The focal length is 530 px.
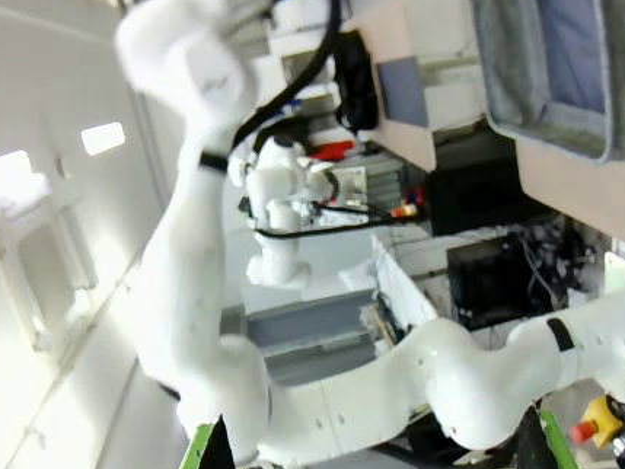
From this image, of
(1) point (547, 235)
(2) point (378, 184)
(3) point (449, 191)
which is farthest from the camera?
(1) point (547, 235)

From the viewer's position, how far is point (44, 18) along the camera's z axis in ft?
10.98

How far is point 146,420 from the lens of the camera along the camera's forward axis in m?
3.38

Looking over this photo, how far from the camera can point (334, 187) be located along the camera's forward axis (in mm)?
1982

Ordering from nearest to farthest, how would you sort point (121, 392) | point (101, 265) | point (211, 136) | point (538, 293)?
point (211, 136) < point (538, 293) < point (121, 392) < point (101, 265)

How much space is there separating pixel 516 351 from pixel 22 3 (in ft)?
11.89

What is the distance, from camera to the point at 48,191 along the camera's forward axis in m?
2.91

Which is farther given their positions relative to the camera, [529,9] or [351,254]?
[351,254]

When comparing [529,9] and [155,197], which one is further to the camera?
[155,197]

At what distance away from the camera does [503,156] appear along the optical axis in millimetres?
1803

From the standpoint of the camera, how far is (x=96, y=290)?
10.832 feet

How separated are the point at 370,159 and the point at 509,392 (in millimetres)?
1662

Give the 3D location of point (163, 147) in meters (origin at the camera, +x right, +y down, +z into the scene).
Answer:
(-1.667, -0.995, 5.833)

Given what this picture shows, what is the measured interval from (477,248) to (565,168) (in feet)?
6.60

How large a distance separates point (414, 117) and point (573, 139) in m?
1.25

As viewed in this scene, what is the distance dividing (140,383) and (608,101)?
3.62 meters

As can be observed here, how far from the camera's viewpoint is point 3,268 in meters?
2.20

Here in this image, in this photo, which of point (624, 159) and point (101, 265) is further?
point (101, 265)

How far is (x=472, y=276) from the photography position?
2.57m

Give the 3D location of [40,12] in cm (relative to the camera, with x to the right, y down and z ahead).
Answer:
(-194.0, -163.7, 327.3)

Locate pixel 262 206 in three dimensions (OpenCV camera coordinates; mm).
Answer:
(-144, -84, 1550)

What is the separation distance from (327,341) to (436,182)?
3930 mm

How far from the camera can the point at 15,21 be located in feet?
9.37
